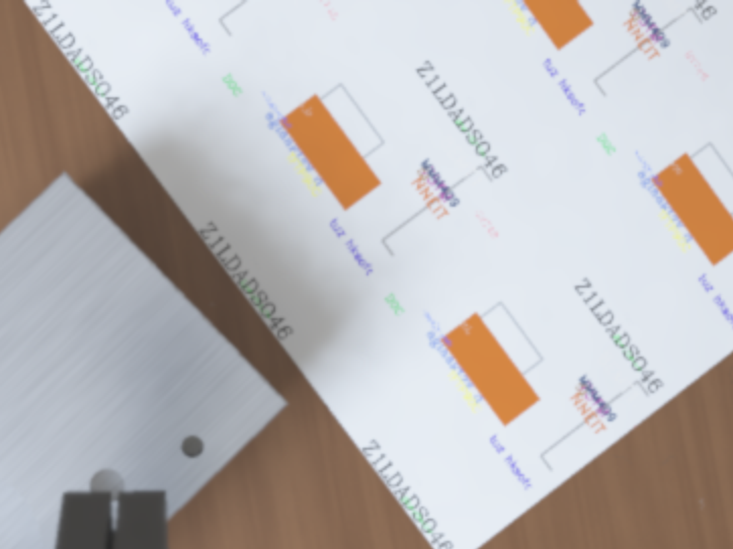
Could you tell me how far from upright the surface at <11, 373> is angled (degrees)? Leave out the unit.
90

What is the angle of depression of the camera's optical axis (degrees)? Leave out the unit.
80

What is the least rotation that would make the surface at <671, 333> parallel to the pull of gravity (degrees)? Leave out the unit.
90

